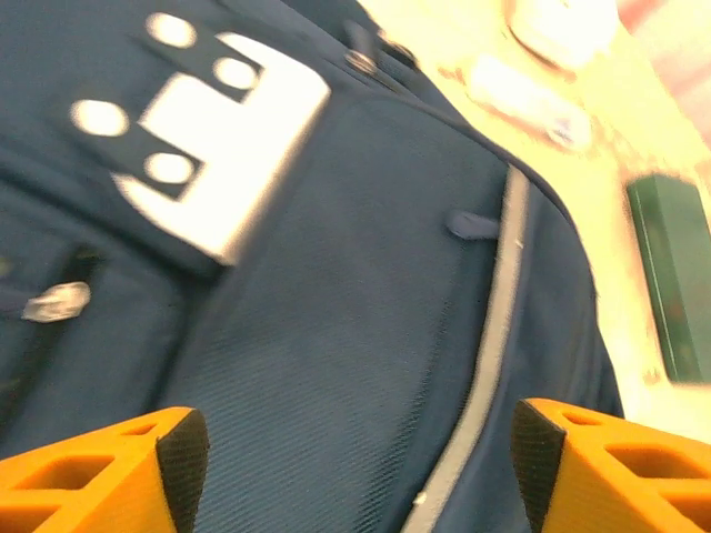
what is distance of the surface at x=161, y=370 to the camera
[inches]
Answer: about 6.6 inches
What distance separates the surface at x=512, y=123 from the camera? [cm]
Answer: about 38.7 centimeters
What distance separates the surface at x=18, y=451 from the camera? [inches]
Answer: about 5.7 inches
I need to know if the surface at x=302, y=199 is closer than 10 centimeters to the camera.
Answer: no
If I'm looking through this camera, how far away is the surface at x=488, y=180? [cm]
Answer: about 24.7 centimeters
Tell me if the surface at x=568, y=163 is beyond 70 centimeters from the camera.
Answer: no
